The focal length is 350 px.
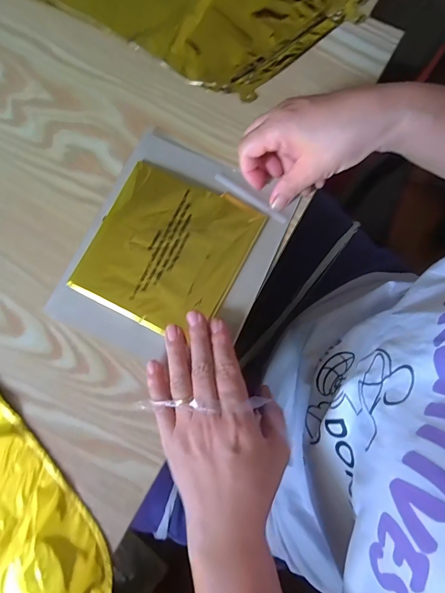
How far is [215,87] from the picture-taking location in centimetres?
34.8

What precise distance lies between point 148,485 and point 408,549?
184 mm

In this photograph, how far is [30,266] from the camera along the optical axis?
314mm

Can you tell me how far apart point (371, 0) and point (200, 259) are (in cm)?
35.5

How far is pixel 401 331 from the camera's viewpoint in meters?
0.262

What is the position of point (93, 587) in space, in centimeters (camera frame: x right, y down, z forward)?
(-9.7, 21.6, 27.1)

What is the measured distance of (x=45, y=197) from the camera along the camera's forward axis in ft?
1.061

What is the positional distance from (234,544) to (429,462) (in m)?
0.136

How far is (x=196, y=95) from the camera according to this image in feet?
1.133

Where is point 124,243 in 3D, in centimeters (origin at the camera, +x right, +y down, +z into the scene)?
(-9.0, -4.9, 31.1)

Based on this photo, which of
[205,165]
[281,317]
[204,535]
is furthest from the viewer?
[281,317]

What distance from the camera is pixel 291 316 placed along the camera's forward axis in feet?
1.725

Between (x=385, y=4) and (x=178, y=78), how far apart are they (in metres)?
0.716

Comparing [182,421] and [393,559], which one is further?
[182,421]

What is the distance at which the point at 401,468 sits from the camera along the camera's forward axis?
197mm

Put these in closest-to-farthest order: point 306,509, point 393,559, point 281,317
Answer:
point 393,559 → point 306,509 → point 281,317

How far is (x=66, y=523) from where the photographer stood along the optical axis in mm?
281

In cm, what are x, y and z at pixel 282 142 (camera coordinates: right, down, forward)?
(4.8, -12.5, 27.6)

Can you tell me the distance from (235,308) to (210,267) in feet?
0.140

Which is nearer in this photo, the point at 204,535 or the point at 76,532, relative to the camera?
the point at 204,535

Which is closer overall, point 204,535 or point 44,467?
point 204,535

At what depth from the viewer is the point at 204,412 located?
26.0 centimetres

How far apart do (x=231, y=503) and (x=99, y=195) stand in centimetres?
27.9
